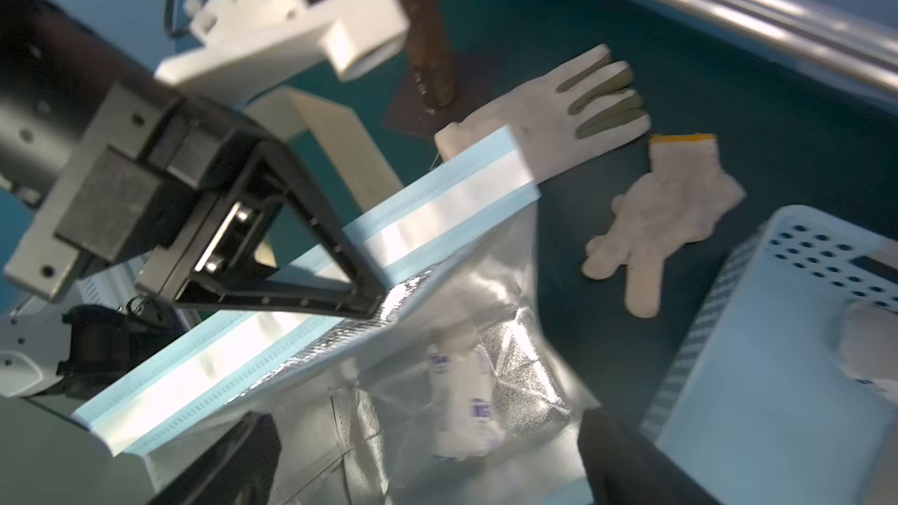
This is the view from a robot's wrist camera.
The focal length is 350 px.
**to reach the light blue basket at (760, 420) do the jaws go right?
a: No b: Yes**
b

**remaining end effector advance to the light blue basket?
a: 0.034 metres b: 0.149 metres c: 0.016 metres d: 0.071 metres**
b

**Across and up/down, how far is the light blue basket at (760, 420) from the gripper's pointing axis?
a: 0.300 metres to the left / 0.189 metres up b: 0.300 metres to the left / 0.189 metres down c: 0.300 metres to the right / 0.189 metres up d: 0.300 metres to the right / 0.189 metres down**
d

